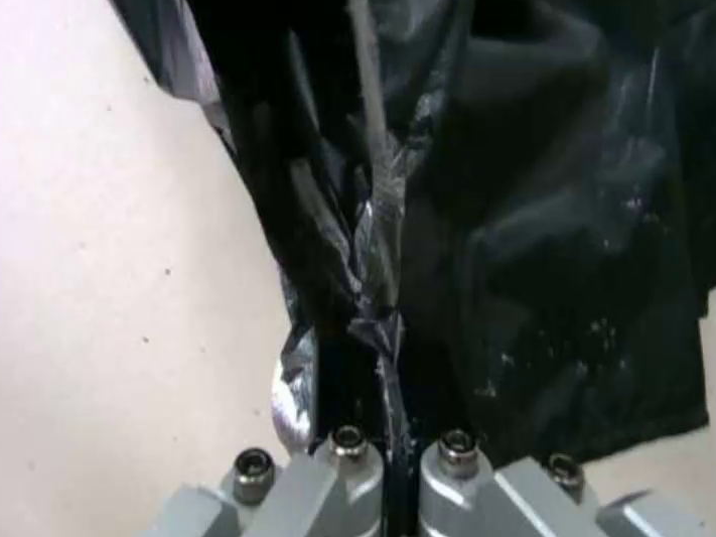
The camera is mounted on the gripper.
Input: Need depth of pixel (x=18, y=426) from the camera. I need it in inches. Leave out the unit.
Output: 20.6
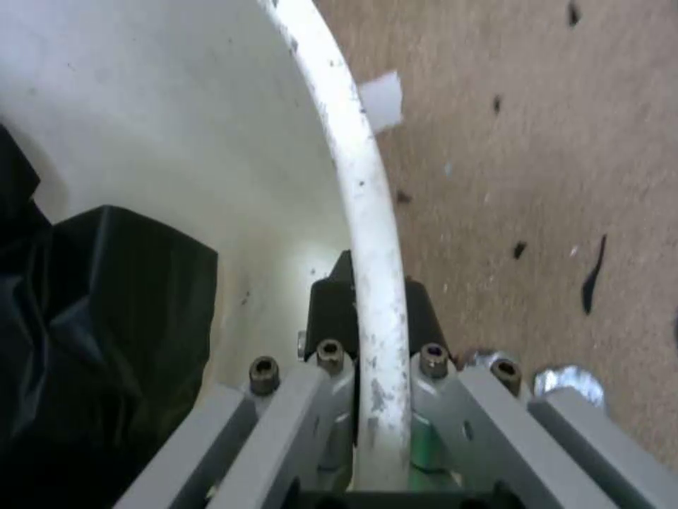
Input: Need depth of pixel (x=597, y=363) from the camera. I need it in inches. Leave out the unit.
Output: 11.3
